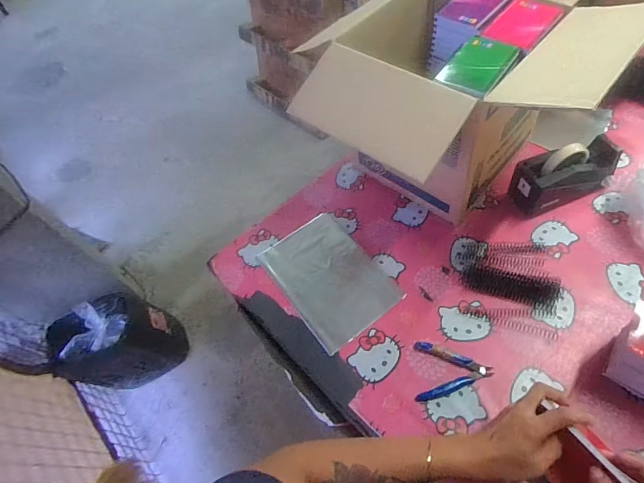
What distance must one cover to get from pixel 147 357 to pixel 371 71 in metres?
1.443

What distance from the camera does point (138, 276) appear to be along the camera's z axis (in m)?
2.019

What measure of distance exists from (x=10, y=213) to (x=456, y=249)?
1.287 meters

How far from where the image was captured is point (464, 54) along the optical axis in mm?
594

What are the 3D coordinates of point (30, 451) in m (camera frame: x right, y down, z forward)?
(-0.684, 0.501, 1.042)

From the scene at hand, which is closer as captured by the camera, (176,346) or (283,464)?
(283,464)

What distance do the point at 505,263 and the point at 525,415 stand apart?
12.30 inches

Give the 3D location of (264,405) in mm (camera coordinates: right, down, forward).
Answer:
(-211, 637, 1560)

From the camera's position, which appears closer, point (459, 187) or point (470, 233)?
point (459, 187)

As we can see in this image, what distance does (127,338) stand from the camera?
4.903 feet

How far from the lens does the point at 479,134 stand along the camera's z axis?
564mm

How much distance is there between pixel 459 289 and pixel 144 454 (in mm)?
1533

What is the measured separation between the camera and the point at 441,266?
2.321 ft

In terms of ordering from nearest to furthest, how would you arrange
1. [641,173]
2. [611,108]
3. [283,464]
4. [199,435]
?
[283,464] < [641,173] < [611,108] < [199,435]

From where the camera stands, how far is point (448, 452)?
451mm

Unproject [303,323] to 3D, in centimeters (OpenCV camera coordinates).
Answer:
(-2.8, 14.4, 69.9)

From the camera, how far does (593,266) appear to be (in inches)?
25.60

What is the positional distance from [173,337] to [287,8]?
1.835m

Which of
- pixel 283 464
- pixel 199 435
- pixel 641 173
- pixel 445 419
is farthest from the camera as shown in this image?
pixel 199 435

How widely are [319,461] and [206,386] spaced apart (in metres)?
1.362

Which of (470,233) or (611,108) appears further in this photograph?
(611,108)

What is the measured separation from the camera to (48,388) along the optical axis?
1.272 m

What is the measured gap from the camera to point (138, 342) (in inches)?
60.53
